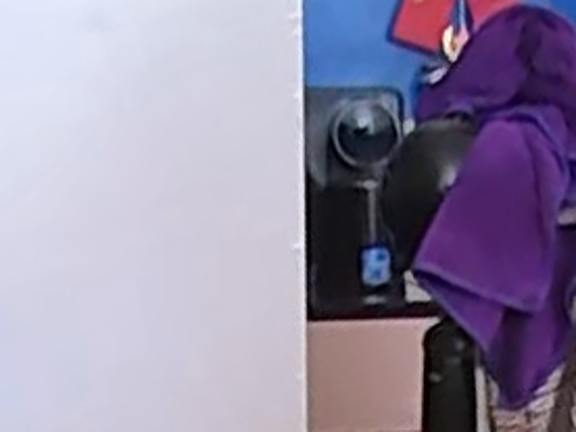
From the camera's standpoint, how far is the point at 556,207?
1.030 m

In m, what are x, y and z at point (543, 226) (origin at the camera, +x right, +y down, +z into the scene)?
(0.186, 0.008, 1.025)

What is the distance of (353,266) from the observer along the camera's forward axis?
2.136m

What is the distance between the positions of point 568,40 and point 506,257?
0.211 m

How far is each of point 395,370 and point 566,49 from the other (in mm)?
960

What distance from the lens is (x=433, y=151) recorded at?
1052 mm

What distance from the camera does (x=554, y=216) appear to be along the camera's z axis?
3.384 ft

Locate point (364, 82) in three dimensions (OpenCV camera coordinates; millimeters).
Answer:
(118, -207, 2187)

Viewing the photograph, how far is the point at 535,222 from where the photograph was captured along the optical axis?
1023mm

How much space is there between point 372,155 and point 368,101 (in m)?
0.089

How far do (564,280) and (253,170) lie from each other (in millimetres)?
239

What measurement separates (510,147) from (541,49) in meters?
0.105

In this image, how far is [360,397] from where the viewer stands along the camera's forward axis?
197.9 cm

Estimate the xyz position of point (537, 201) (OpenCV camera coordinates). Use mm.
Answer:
(182, -11, 1029)

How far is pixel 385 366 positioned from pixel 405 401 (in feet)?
0.246

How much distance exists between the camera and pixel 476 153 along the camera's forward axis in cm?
104.4

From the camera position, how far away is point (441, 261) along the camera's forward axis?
1.004m

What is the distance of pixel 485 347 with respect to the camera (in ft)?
3.415
